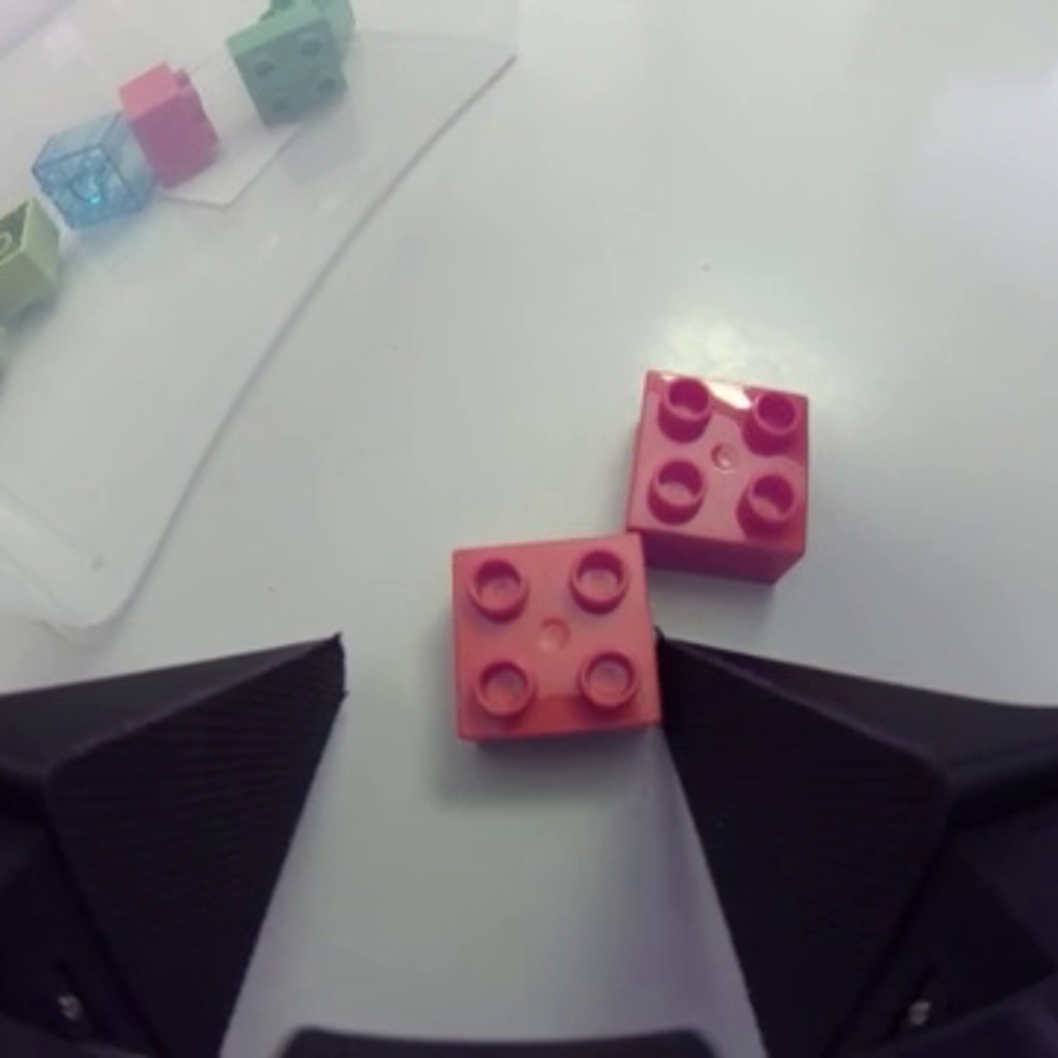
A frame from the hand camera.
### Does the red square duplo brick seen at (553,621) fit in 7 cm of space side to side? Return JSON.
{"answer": true}

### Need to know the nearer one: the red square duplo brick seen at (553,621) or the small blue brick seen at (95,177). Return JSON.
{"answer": "red square duplo brick"}

